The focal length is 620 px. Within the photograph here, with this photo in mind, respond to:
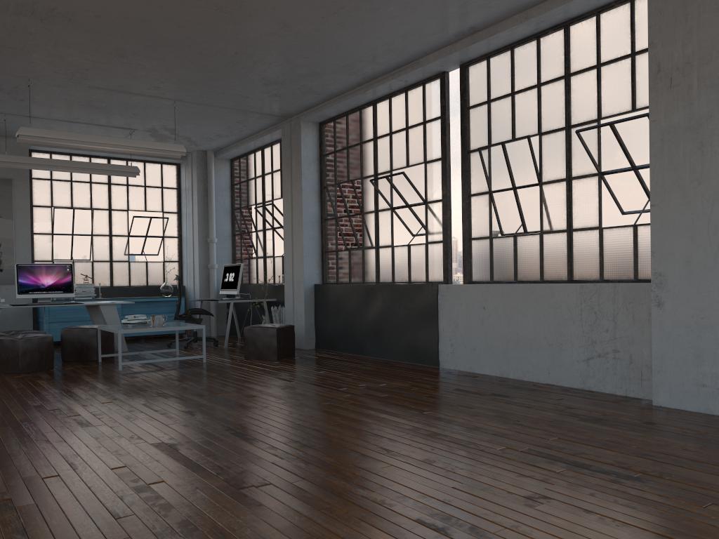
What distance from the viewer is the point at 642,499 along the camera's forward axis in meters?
2.64

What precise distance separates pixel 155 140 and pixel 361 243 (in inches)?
164

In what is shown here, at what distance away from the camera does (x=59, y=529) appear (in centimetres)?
243

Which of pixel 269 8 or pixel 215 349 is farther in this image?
pixel 215 349

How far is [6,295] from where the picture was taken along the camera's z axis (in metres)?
9.66

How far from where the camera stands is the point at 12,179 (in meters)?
9.71

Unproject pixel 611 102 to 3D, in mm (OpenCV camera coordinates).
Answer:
(2066, -1511, 5110)

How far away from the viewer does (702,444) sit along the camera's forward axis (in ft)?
11.4

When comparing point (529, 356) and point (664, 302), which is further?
point (529, 356)

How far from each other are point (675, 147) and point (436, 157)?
2869 mm

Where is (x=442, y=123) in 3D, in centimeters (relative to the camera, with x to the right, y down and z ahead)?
(89, -176, 671)

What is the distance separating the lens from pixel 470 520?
8.02ft

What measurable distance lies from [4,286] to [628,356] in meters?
9.00

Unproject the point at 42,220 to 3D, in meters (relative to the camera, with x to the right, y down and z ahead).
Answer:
(-5.21, -1.09, 10.24)

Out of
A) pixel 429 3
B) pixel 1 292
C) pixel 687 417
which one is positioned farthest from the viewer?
pixel 1 292

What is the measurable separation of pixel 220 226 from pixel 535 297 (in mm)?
6958

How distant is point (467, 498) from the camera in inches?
106

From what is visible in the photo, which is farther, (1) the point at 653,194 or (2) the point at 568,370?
(2) the point at 568,370

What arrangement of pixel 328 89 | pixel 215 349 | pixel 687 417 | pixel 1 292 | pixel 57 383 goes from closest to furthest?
pixel 687 417 < pixel 57 383 < pixel 328 89 < pixel 215 349 < pixel 1 292

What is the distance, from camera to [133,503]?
8.85 feet

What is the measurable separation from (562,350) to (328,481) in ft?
10.2

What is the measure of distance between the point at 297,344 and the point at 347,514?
6.32 metres

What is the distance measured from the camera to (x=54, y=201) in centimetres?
1034
